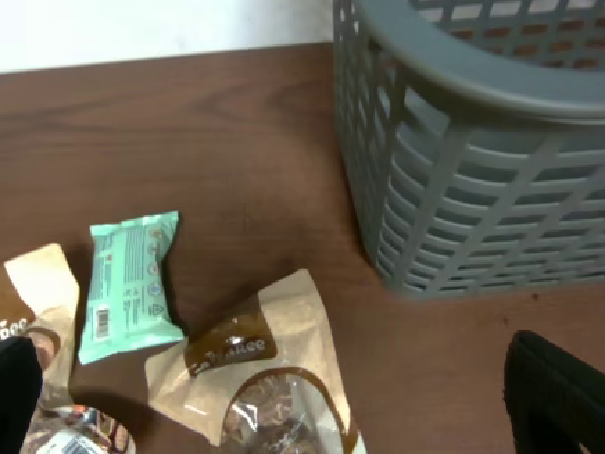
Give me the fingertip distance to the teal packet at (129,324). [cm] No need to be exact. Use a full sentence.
The straight-line distance between the gripper tips and the teal packet at (129,324) is 29 cm.
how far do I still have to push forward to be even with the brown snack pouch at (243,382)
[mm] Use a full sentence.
For the fingertips to be even with the brown snack pouch at (243,382), the arm must advance 159 mm.
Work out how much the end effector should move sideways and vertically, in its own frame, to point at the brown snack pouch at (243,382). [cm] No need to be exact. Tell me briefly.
Move the gripper 1 cm left and 18 cm down.
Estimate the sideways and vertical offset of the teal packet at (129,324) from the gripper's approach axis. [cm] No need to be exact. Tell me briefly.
The gripper should go 10 cm left and 17 cm down.
